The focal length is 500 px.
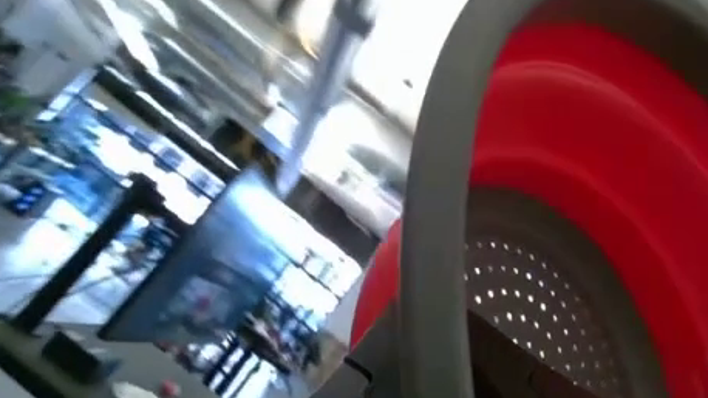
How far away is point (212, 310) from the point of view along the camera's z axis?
3.833 feet

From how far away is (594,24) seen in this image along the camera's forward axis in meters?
0.147

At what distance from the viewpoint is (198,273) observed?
1.033m

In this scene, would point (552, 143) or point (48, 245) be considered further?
point (48, 245)

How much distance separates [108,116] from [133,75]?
454 millimetres

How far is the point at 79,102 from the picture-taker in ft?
15.807

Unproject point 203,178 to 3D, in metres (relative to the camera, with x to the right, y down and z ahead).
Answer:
(-1.400, -0.179, 4.760)

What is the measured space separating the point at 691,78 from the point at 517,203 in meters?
0.070

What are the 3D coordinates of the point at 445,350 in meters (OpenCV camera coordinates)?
(0.013, 0.021, 0.069)

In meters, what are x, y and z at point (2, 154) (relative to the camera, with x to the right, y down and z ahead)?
(-3.180, -0.398, 4.688)

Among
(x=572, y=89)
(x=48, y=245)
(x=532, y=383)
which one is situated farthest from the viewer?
(x=48, y=245)

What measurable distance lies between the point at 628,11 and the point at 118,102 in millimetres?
5256

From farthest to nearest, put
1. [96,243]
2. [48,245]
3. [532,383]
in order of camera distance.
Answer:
1. [48,245]
2. [96,243]
3. [532,383]

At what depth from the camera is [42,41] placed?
4.638 metres

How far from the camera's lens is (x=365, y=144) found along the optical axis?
4265 mm

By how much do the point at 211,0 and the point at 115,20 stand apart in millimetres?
1300

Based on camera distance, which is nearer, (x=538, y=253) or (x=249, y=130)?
(x=538, y=253)

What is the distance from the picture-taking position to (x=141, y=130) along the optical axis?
188.84 inches

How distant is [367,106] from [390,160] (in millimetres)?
488

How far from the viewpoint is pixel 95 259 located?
3.449 feet

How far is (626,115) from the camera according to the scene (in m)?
0.166

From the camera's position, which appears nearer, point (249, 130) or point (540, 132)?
point (540, 132)

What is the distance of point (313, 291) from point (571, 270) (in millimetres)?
4319
